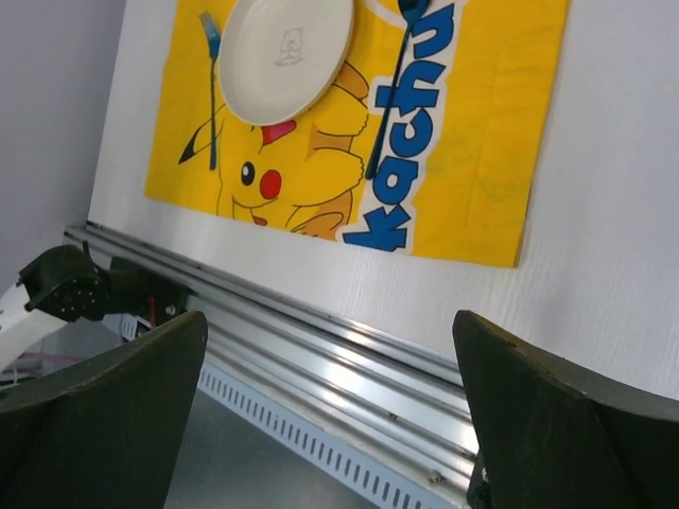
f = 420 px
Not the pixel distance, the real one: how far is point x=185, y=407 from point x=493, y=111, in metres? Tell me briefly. The distance of point x=185, y=407 from point x=493, y=111 is about 0.329 m.
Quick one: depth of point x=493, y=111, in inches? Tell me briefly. In camera coordinates, point x=493, y=111 has a depth of 13.6 in.
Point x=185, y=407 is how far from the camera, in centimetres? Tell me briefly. Looking through the camera, point x=185, y=407 is about 12.7 cm away.
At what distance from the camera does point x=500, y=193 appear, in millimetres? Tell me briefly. From the viewpoint of this photo, point x=500, y=193 is 340 mm away.
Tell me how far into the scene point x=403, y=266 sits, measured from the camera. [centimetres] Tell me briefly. Relative to the camera, point x=403, y=266 sits at a depth of 38.8 cm.
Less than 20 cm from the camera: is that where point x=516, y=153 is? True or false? false
